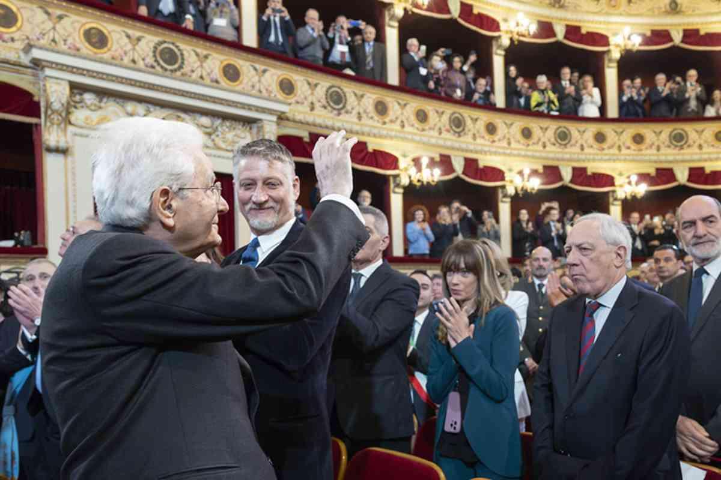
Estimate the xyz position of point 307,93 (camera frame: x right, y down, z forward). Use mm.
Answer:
(-757, -2115, 8438)

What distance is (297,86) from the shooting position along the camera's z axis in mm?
8273

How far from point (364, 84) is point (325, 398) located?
26.9 ft

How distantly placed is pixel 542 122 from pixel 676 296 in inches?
395

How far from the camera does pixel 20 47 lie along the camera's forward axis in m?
5.70

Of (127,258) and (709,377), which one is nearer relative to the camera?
(127,258)

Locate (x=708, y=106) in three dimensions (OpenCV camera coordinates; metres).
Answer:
(7.84, -3.01, 13.21)

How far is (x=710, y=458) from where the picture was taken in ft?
6.90

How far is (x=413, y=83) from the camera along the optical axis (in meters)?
10.5

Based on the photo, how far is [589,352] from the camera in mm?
2016

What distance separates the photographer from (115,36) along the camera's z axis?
20.5 ft

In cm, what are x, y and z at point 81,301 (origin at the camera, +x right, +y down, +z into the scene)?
(-48, 11, 101)

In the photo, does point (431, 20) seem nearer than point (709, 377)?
No

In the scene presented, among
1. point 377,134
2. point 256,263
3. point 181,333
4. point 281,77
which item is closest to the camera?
point 181,333

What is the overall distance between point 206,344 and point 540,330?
4.18 meters

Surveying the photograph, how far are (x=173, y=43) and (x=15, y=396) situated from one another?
196 inches

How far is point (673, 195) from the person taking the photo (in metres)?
14.2

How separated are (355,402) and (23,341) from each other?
1.52 meters

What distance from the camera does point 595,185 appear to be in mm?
12609

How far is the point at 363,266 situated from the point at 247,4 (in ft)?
22.8

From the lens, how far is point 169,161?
1.10m

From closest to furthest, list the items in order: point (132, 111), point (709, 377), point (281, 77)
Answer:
point (709, 377), point (132, 111), point (281, 77)
